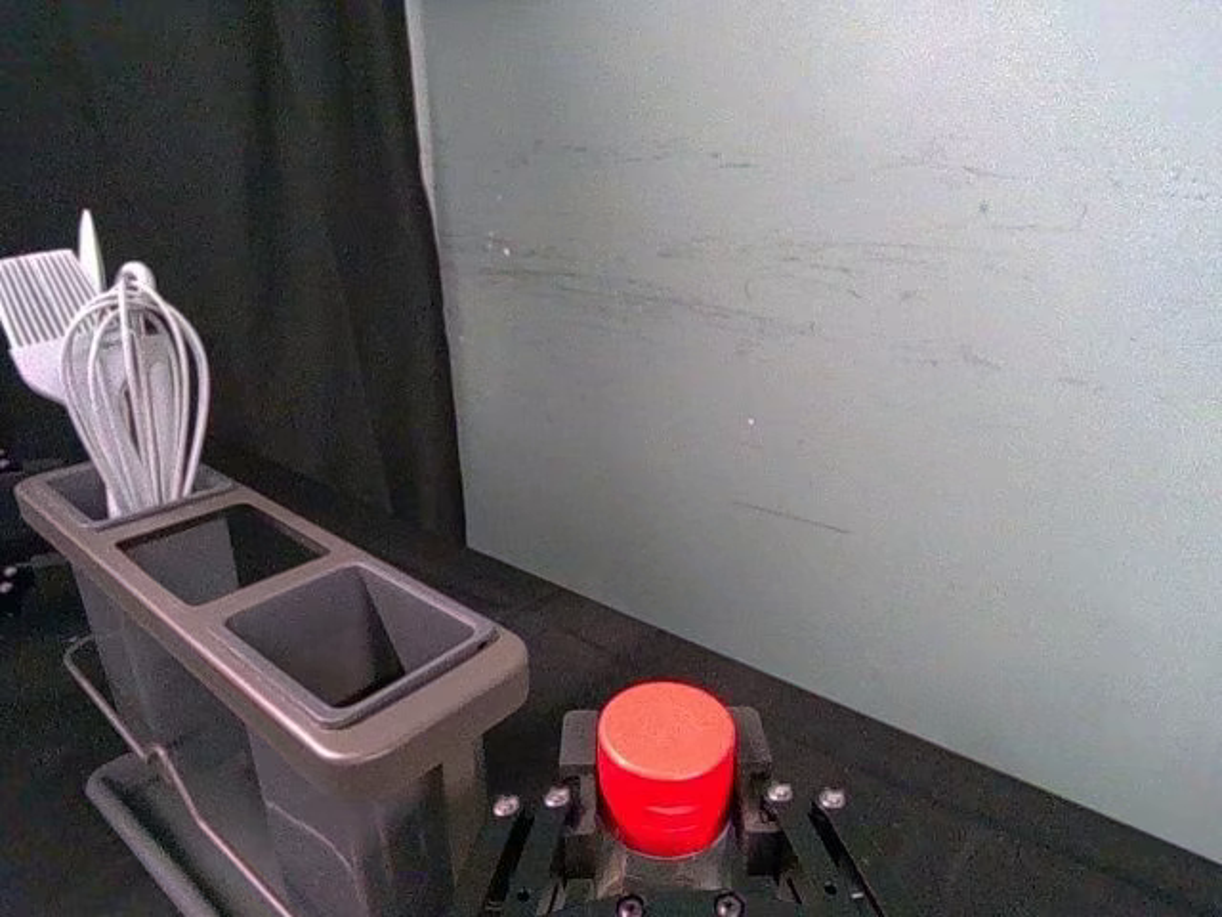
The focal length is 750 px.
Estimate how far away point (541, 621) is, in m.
0.492
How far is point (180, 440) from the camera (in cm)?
29.1
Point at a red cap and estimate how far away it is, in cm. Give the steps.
Position in the image: (663, 730)
Edge pixels: (666, 682), (666, 854)
Size in the image = 854 - 682 = 172 px
Physical size ≈ 3.0 cm
Depth = focal length · physical size / size in the image = 750 · 3.0 / 172 = 13.1 cm
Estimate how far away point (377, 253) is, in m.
0.911
